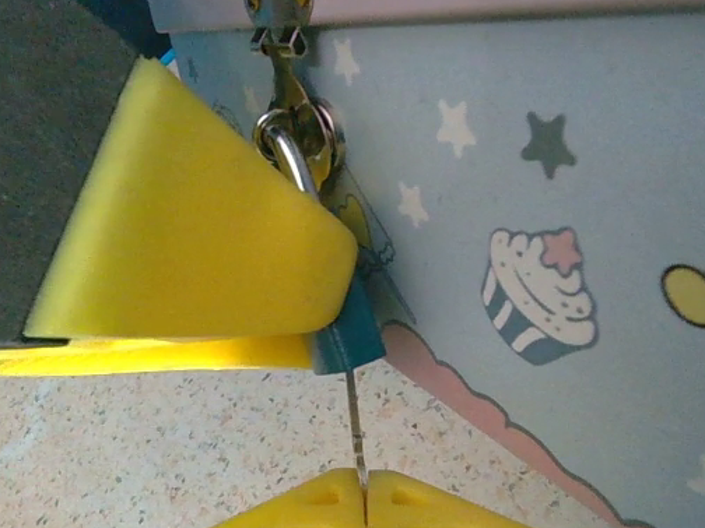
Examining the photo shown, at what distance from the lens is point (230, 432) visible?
22.2cm

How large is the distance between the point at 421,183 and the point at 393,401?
5.11 inches

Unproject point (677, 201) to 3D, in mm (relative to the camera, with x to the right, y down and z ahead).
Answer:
(30, -6, 49)

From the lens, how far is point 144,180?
0.062 metres

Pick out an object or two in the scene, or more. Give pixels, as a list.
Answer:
- key (355, 422)
- cupcake (542, 294)

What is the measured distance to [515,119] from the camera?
0.062m

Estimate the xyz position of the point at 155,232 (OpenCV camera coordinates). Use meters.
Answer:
(-0.022, -0.004, 0.063)

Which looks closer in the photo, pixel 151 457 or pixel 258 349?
pixel 258 349

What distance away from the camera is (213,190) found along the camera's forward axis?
67 millimetres

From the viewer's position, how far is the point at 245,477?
0.204 meters

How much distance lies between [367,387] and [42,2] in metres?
0.163

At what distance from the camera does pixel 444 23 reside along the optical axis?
0.065m

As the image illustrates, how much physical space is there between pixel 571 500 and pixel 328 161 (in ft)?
0.381

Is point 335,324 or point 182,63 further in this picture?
point 182,63

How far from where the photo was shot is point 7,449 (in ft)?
0.976

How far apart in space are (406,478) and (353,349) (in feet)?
0.074

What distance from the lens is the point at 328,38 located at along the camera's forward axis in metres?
0.084

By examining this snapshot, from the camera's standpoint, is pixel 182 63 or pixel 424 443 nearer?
pixel 182 63
